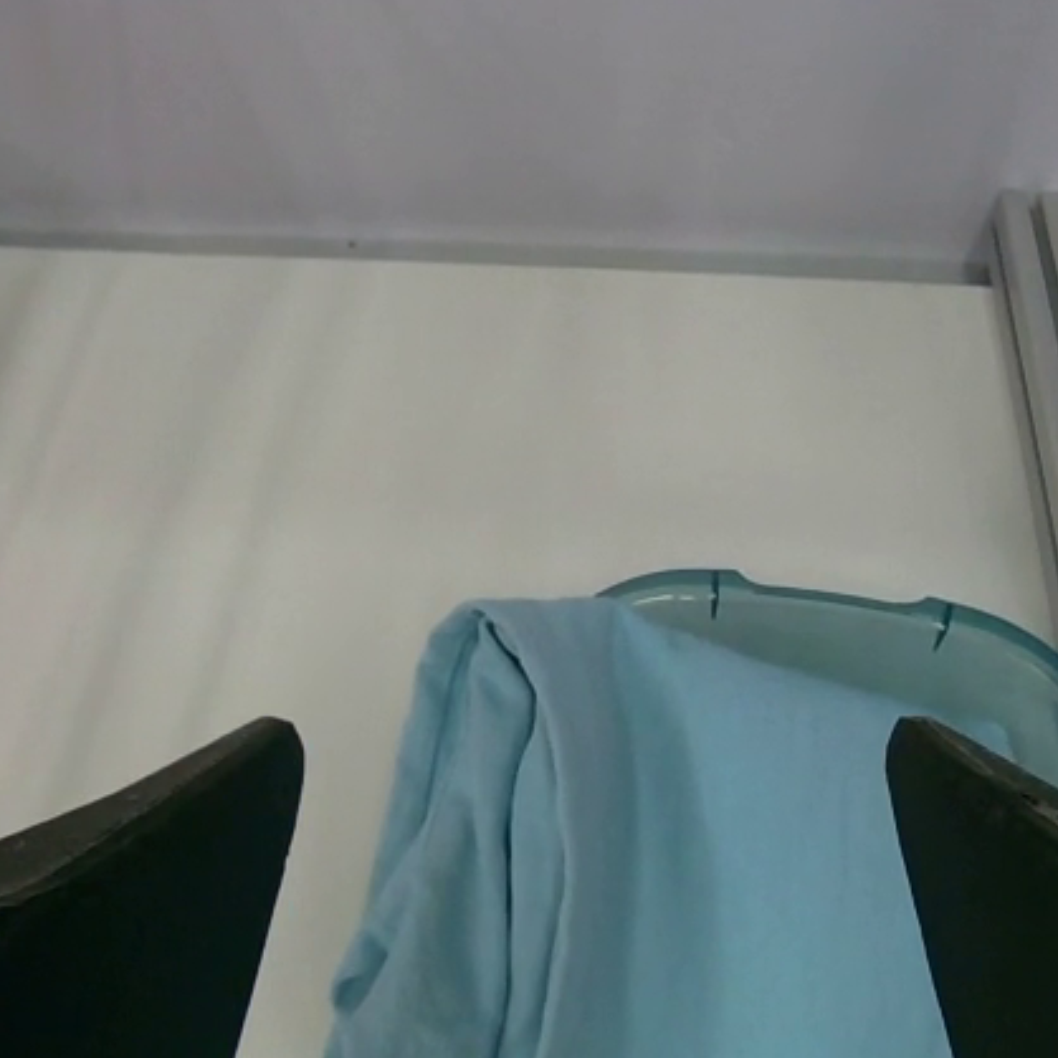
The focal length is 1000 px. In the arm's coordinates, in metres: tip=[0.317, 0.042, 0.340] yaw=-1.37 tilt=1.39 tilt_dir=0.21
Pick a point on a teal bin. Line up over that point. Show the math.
Teal bin: at (940, 656)
Going straight down, the gripper lands at: (626, 974)
Gap right in the picture ≈ 0.137 m
Gap up in the picture ≈ 0.135 m
Picture right, in the arm's axes = (cos(yaw), sin(yaw)) = (cos(-1.37), sin(-1.37)) = (0.199, -0.980)
Picture up, in the arm's axes = (-sin(yaw), cos(yaw)) = (0.980, 0.199)
Move = gap right × picture right + gap up × picture up = 0.137 × (0.199, -0.980) + 0.135 × (0.980, 0.199) = (0.160, -0.107) m
Target = tip + move = (0.317, 0.042) + (0.160, -0.107) = (0.477, -0.065) m
Distance to move = √(0.160² + (-0.107)²) = 0.192 m
Lined up already (within 0.02 m)? 0.192 ≥ 0.02, so no
